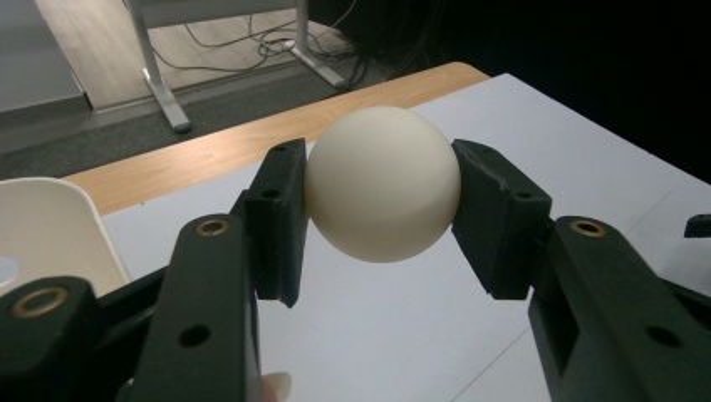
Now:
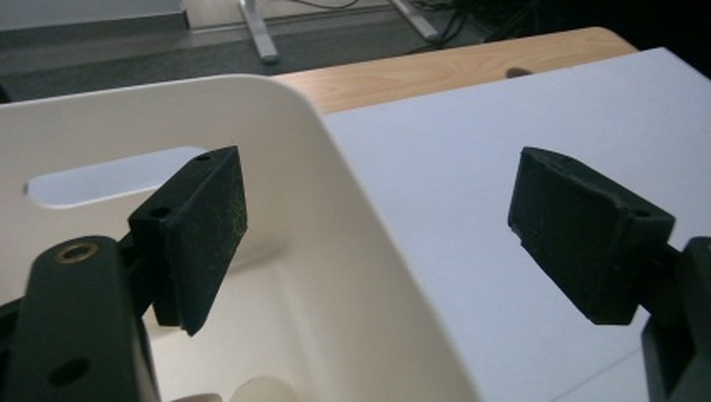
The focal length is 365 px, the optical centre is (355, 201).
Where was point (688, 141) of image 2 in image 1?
[534, 150]
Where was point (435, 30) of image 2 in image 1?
[341, 78]
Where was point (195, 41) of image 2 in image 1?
[100, 120]
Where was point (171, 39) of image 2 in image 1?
[74, 122]
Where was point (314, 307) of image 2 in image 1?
hidden
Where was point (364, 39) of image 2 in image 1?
[276, 94]
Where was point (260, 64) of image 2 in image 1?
[173, 133]
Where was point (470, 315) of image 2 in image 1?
[342, 357]
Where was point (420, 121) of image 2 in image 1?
hidden
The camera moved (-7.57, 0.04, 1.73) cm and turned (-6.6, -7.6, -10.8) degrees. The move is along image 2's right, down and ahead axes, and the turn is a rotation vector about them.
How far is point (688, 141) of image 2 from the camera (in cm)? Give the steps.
Match in image 1: (534, 150)
Lens distortion: small
With the camera's turn undone = (534, 150) rotated by (6.6, 7.6, 10.8) degrees = (614, 144)
Parallax in x = 614 - 688 = -74 px
Pixels from centre = 614 - 355 = 259 px
Depth = (focal length × move right - pixels from centre × move ahead) / parallax = (365 × (-7.57) - 259 × 1.73) / (-74) = (-2763.05 - 448.07) / (-74) = -3211.12 / (-74) = 43.4 cm
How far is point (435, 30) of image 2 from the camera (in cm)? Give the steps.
Match in image 1: (341, 78)
Lens distortion: small
With the camera's turn undone = (341, 78) rotated by (6.6, 7.6, 10.8) degrees = (419, 32)
Parallax in x = 419 - 435 = -16 px
Pixels from centre = 419 - 355 = 64 px
Depth = (focal length × move right - pixels from centre × move ahead) / parallax = (365 × (-7.57) - 64 × 1.73) / (-16) = (-2763.05 - 110.72) / (-16) = -2873.77 / (-16) = 179.6 cm
